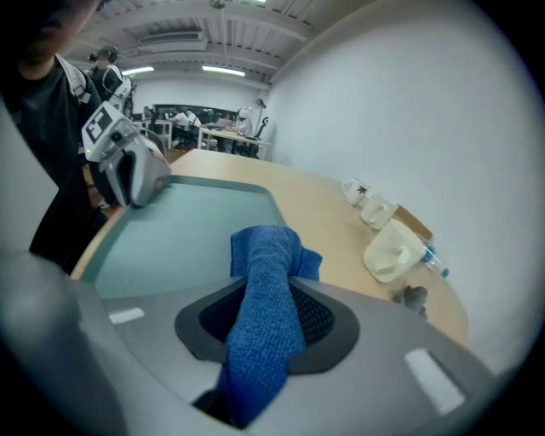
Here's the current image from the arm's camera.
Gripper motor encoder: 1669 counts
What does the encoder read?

1669 counts

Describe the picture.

A wrist or gripper camera looks over a table with a tray, a cloth held in the gripper, some mugs to the right, and a person and another gripper device to the left.

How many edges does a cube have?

Twelve edges

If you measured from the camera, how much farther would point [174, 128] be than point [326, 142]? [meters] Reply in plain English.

1.513 metres behind.

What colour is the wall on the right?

The wall on the right is white.

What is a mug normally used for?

A mug is normally used for drinking hot drinks such as coffee or tea.

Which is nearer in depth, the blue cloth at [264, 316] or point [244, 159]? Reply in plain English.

The blue cloth at [264, 316] is closer.

